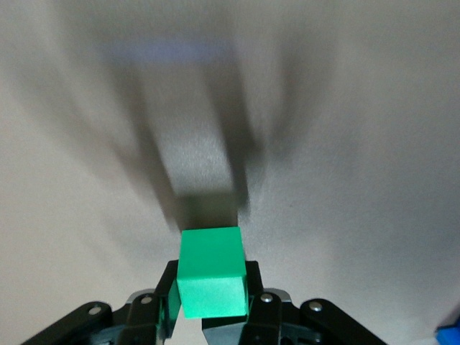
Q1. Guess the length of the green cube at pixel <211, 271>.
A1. Approx. 0.048 metres

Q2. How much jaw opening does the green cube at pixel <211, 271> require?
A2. Approx. 0.034 metres

